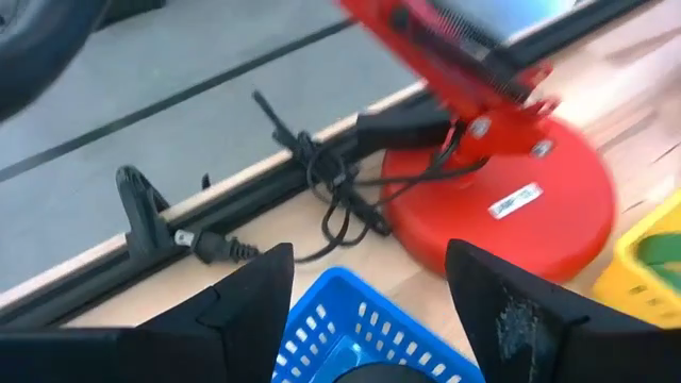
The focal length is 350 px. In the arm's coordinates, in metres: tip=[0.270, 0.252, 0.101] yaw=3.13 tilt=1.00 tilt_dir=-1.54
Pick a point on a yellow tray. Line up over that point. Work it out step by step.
Yellow tray: pixel (630, 288)
Where the gripper would land: (375, 315)
Gap right in the image ≈ 0.123 m
Gap up in the image ≈ 0.011 m
Image right, in the arm's axes = (cos(yaw), sin(yaw)) = (cos(3.13), sin(3.13)) = (-1.000, 0.012)
Image up, in the arm's axes = (-sin(yaw), cos(yaw)) = (-0.012, -1.000)
Move = gap right × image right + gap up × image up = 0.123 × (-1.000, 0.012) + 0.011 × (-0.012, -1.000) = (-0.123, -0.010) m
Target = tip + move = (0.270, 0.252) + (-0.123, -0.010) = (0.147, 0.242) m
Distance to move = √((-0.123)² + (-0.010)²) = 0.123 m
Lined up before the move (within 0.02 m)? 0.123 ≥ 0.02, so no
